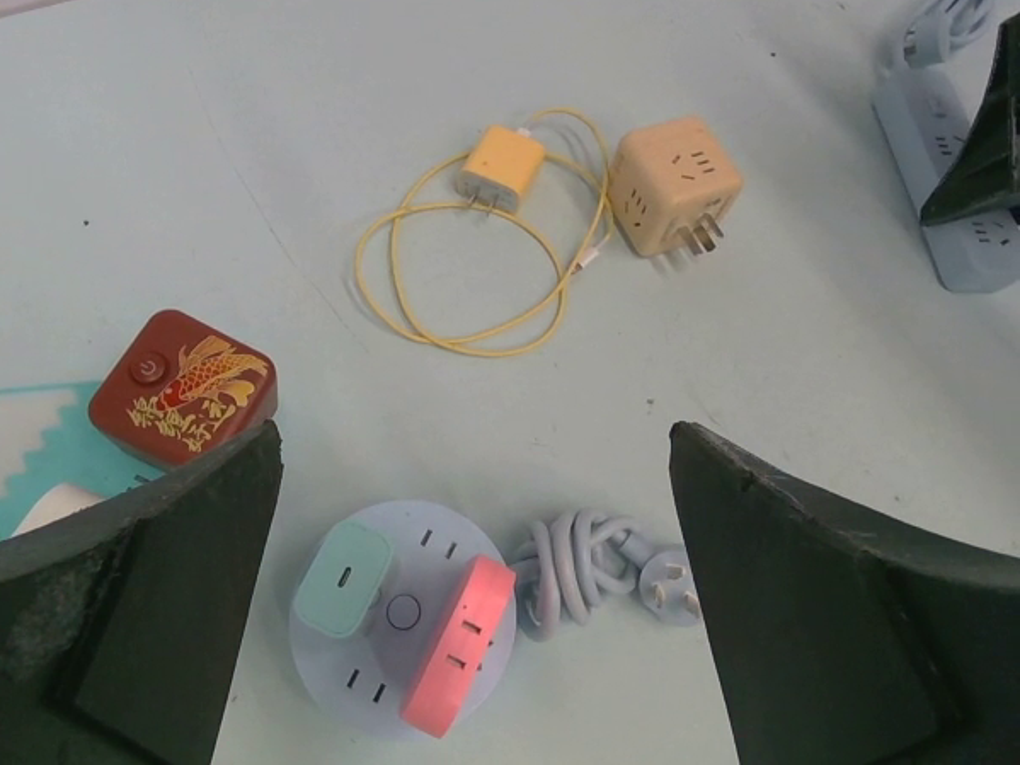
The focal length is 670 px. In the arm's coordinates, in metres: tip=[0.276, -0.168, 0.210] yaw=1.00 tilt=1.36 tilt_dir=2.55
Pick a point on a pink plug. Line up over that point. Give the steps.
Pink plug: pixel (465, 629)
Where the gripper would land: (449, 573)
Gap right in the picture ≈ 0.004 m
Gap up in the picture ≈ -0.029 m
Picture right, in the arm's axes = (cos(yaw), sin(yaw)) = (cos(1.00), sin(1.00)) = (0.540, 0.841)
Picture up, in the arm's axes = (-sin(yaw), cos(yaw)) = (-0.841, 0.540)
Move = gap right × picture right + gap up × picture up = 0.004 × (0.540, 0.841) + (-0.029) × (-0.841, 0.540) = (0.027, -0.012) m
Goal = tip + move = (0.276, -0.168) + (0.027, -0.012) = (0.303, -0.180) m
Length of the move = √(0.027² + (-0.012)²) = 0.030 m
Lined up before the move (within 0.02 m)? 0.030 ≥ 0.02, so no
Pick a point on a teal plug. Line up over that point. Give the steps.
Teal plug: pixel (336, 593)
Where the gripper would land: (449, 573)
Gap right in the picture ≈ -0.044 m
Gap up in the picture ≈ -0.015 m
Picture right, in the arm's axes = (cos(yaw), sin(yaw)) = (cos(1.00), sin(1.00)) = (0.540, 0.841)
Picture up, in the arm's axes = (-sin(yaw), cos(yaw)) = (-0.841, 0.540)
Move = gap right × picture right + gap up × picture up = -0.044 × (0.540, 0.841) + (-0.015) × (-0.841, 0.540) = (-0.011, -0.045) m
Goal = tip + move = (0.276, -0.168) + (-0.011, -0.045) = (0.265, -0.213) m
Length of the move = √((-0.011)² + (-0.045)²) = 0.046 m
Lined up before the move (within 0.02 m)? 0.046 ≥ 0.02, so no
